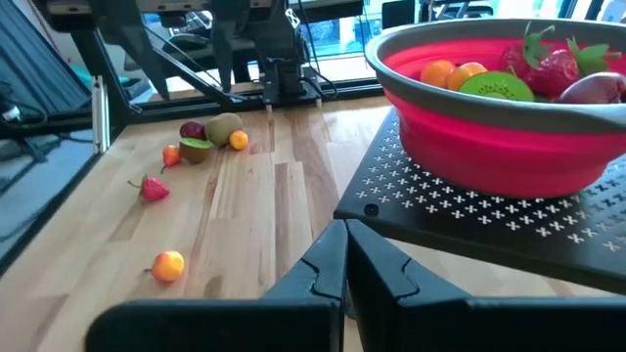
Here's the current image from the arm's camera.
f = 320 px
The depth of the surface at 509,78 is 21 cm.
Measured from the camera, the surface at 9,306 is 33 cm away.
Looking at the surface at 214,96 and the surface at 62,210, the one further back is the surface at 214,96.
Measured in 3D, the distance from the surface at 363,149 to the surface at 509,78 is 32 cm.
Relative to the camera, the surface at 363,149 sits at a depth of 53 cm.
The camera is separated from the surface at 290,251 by 36 cm.
